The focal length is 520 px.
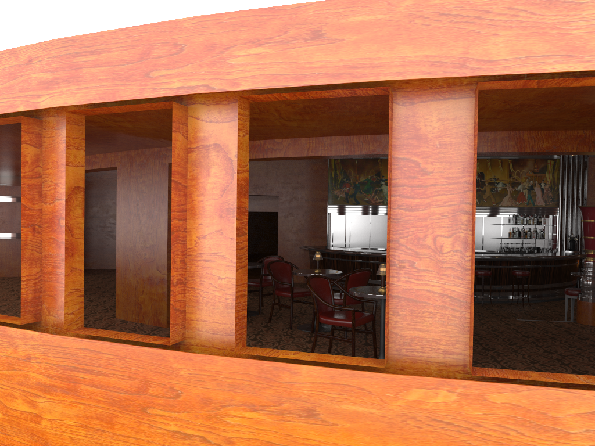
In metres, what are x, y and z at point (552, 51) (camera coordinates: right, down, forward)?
(1.18, -0.82, 2.38)

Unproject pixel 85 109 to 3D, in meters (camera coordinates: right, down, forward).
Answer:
(-1.35, -0.77, 3.28)

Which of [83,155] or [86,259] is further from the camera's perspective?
[86,259]

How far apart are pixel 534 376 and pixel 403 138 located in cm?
137

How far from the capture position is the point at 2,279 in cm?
1102

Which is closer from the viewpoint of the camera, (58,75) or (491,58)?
(491,58)

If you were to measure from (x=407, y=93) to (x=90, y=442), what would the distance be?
2825 millimetres

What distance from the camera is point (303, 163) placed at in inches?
570

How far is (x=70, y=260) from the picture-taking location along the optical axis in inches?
134

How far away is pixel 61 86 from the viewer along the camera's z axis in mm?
3273

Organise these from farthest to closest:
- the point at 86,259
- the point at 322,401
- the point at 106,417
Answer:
the point at 86,259
the point at 106,417
the point at 322,401

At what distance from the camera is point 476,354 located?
5347 mm

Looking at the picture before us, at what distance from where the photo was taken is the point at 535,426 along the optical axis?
2.42 m

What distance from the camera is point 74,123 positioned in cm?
341

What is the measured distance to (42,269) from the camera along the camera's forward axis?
369 cm

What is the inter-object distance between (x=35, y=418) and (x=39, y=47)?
2.44m

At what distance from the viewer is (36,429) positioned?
11.2 feet

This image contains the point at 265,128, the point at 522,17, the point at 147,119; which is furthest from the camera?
the point at 265,128

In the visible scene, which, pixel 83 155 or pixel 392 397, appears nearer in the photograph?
pixel 392 397

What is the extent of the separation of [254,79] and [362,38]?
0.61m

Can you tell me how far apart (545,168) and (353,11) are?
1310cm

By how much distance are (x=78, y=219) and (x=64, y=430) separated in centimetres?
137

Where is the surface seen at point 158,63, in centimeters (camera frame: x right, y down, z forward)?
(-81, -97, 299)
